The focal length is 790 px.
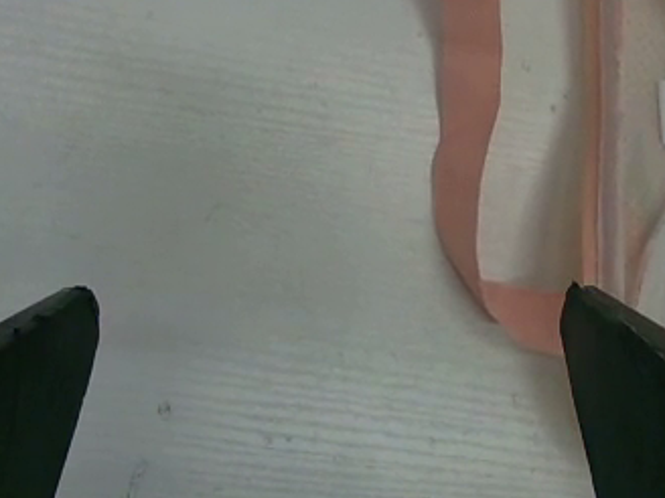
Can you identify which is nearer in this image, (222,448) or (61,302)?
(61,302)

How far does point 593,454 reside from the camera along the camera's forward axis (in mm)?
134

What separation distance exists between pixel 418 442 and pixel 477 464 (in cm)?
2.3

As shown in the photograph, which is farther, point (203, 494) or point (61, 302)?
point (203, 494)

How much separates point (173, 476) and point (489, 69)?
6.57 inches

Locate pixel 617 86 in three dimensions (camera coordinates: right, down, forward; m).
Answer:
(0.101, -0.057, 0.269)

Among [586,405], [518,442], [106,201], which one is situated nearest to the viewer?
[586,405]

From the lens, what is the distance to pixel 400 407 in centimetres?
26.6

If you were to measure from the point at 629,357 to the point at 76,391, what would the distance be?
0.09 m

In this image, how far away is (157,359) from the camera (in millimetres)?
251

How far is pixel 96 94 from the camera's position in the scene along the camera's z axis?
9.61 inches

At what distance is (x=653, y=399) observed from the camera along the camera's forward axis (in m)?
0.10

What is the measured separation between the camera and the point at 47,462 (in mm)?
131

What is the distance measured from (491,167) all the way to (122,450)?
149 millimetres

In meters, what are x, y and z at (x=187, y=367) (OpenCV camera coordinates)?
(-0.045, 0.036, 0.253)

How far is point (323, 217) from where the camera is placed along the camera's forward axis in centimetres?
25.9

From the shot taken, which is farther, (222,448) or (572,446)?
(572,446)

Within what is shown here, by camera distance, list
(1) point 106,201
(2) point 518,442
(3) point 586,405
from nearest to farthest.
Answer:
1. (3) point 586,405
2. (1) point 106,201
3. (2) point 518,442

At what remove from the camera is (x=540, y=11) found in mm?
270

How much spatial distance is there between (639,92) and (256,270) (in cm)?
15.0

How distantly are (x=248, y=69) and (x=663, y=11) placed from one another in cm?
14.7

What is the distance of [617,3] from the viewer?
0.26m

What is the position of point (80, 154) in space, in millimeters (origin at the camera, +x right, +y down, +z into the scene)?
(-77, -29, 244)
